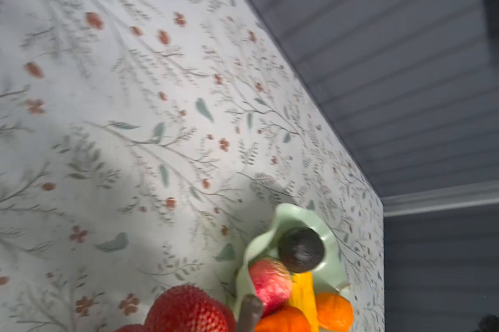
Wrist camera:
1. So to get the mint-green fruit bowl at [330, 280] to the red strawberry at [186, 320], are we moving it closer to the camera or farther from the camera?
closer
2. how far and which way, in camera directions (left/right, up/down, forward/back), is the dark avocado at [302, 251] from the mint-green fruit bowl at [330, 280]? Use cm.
left 6.0 centimetres; up 5.3 centimetres; back 9.1 centimetres
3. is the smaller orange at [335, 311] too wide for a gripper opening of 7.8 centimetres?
nope
